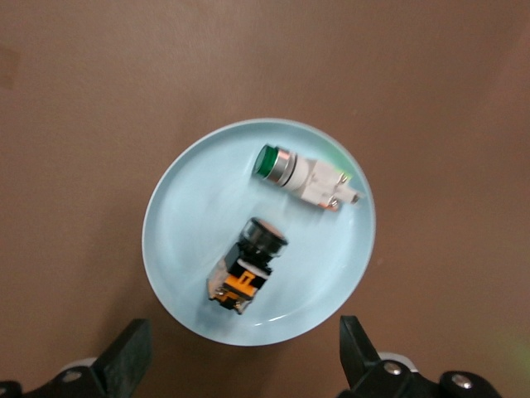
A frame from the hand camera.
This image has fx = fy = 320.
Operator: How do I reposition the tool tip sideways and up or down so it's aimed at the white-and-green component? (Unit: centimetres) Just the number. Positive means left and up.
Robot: [-3.8, 7.5]
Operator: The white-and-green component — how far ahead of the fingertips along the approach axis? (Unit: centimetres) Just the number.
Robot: 7.5
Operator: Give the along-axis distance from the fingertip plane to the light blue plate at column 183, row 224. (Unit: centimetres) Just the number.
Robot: 8.6
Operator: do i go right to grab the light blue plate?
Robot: no
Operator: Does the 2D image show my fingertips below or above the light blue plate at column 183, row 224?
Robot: below
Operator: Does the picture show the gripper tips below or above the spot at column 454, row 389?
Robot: above
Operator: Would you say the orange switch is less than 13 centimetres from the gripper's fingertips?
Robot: yes
